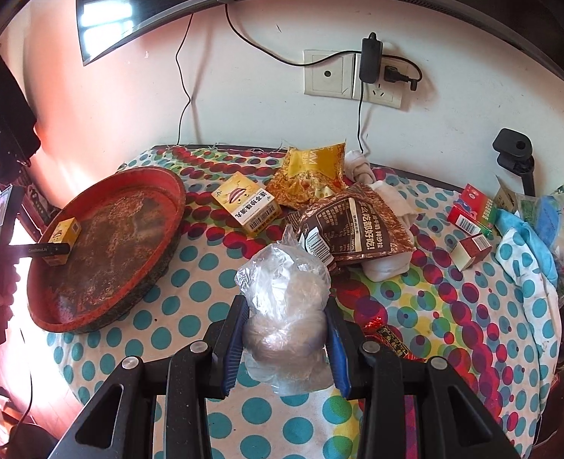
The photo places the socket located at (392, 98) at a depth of 31 centimeters.
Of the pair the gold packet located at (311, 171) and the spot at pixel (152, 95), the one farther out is the spot at pixel (152, 95).
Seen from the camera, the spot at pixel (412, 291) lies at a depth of 22 centimeters.
